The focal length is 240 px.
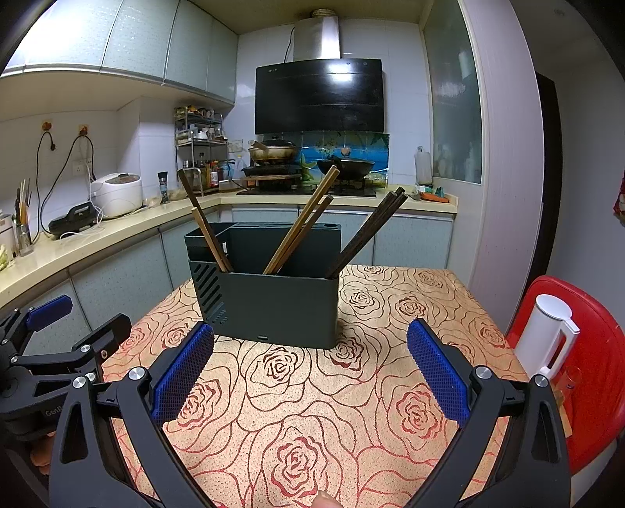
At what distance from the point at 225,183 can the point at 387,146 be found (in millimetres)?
1080

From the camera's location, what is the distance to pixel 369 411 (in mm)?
222

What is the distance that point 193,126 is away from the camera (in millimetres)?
1198

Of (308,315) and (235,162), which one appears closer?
(308,315)

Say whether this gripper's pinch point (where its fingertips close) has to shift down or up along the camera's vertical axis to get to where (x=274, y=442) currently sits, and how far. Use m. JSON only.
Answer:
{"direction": "down", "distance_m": 0.151}

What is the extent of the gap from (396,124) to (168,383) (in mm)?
1689

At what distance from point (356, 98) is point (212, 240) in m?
1.415

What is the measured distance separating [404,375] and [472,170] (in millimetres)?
907

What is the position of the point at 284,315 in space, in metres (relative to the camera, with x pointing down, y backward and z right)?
(0.078, -0.312, -0.034)

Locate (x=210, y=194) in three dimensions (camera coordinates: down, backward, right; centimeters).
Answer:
(-39.1, -138.1, -62.6)

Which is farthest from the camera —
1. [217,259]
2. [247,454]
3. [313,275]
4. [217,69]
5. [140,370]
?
[217,69]

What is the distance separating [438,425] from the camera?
0.187m

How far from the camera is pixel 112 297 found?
0.586 m

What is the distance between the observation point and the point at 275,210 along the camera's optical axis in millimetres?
1152

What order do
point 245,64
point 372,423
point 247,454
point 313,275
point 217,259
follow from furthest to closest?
point 245,64
point 313,275
point 217,259
point 372,423
point 247,454

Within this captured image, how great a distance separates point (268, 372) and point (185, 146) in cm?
148.9

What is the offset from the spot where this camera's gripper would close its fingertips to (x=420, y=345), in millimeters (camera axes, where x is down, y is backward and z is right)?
(1, 39, 45)

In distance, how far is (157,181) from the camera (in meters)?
1.129

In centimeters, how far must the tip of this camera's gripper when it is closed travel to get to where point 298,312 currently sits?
18.2

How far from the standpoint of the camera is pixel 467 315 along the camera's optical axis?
1.226 ft

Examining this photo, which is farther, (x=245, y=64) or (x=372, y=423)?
(x=245, y=64)

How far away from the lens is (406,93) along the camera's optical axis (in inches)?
48.88

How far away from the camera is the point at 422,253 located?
1071 mm

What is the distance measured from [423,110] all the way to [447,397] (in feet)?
5.670

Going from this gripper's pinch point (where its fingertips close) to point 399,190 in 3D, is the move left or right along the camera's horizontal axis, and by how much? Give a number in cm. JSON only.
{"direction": "right", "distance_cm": 8.6}

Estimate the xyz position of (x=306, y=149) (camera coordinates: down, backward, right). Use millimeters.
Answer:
(-727, -1533, -27)

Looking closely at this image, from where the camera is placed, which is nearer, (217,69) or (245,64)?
(217,69)
